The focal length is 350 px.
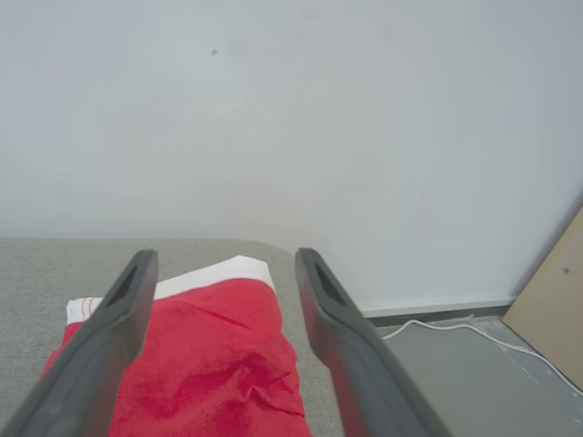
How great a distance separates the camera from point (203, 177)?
0.466m

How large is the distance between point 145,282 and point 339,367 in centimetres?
5.5

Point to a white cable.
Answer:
[484, 334]

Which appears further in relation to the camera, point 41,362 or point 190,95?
point 190,95

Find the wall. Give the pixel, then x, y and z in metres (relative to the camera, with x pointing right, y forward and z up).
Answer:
(210,111), at (-0.102, 0.437, 0.136)

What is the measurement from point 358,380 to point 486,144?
2.054 ft

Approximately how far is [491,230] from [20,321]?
75.5 centimetres

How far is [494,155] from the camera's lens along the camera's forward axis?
24.31 inches

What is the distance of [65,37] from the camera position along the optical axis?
13.89 inches

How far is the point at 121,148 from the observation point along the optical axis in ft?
1.358

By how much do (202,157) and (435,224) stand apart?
0.420m

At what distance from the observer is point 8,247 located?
0.308 metres

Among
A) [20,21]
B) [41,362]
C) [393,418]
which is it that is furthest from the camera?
[20,21]

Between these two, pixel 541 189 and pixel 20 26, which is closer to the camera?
pixel 20 26

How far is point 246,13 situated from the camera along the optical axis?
0.413 metres

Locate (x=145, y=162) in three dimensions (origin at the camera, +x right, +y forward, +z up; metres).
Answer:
(-0.188, 0.430, 0.074)

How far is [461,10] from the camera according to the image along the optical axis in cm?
49.9

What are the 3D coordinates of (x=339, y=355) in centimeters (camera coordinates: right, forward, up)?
(1.1, 7.7, -3.1)

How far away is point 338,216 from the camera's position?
0.566m
